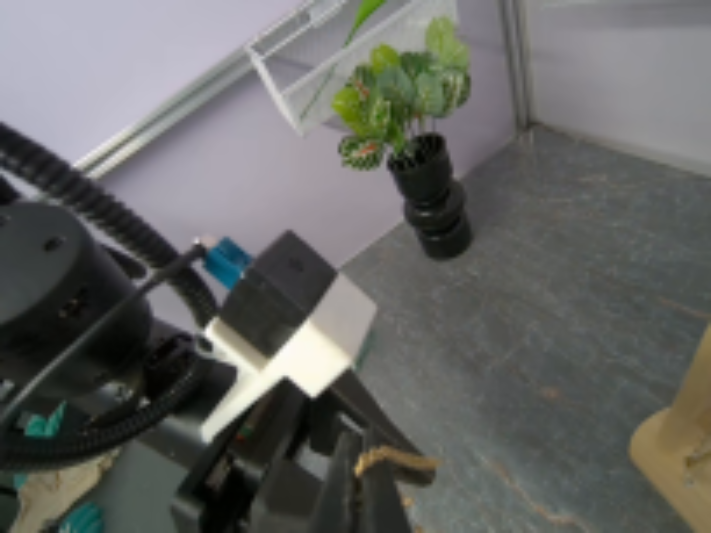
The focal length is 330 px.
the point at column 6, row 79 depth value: 41.8 centimeters.
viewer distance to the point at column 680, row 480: 28.1 centimeters.
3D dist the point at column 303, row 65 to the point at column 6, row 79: 38.4 centimeters.
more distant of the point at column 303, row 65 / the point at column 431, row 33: The point at column 303, row 65.
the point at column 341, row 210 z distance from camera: 66.5 centimeters.
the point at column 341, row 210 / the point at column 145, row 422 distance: 55.3 centimeters.
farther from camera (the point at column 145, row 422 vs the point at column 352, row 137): The point at column 352, row 137.
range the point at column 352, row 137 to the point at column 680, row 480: 44.9 centimeters.
